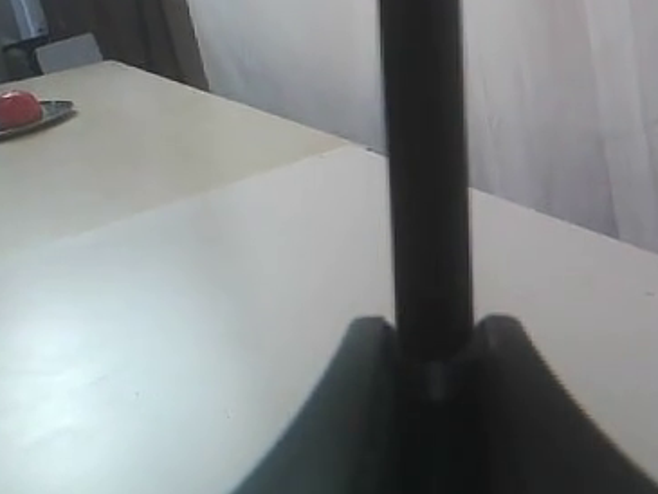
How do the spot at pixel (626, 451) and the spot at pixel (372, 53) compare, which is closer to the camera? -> The spot at pixel (626, 451)
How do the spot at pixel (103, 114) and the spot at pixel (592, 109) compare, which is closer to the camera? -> The spot at pixel (592, 109)
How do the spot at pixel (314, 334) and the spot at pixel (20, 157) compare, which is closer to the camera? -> The spot at pixel (314, 334)
